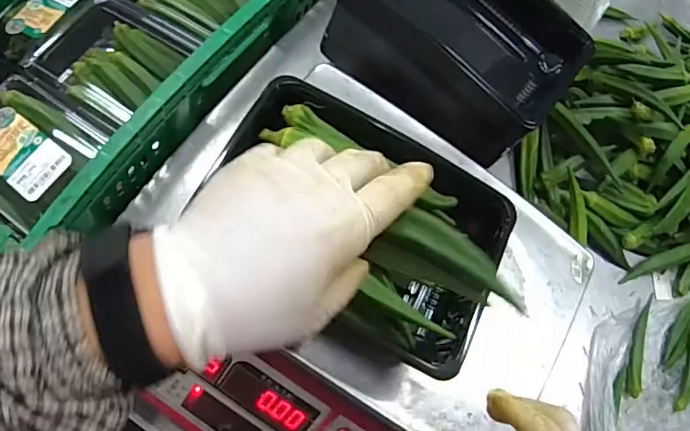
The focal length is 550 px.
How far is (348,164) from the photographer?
24.6cm

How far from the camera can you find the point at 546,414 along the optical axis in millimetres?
265

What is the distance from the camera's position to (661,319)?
57.2cm

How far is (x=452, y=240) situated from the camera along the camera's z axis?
0.838ft

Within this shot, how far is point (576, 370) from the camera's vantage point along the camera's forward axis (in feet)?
1.725

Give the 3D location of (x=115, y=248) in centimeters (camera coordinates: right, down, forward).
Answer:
(-8.7, 1.1, 19.5)

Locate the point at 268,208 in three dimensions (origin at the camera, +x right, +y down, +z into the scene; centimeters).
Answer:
(-3.0, -0.3, 21.4)

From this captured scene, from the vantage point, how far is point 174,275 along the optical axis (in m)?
0.195

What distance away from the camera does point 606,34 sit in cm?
73.0

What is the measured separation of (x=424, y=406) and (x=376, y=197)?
0.644 ft

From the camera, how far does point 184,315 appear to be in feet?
0.625

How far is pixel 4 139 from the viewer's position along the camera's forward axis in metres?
0.466

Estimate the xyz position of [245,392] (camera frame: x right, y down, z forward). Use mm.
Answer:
(-73, 131, 385)
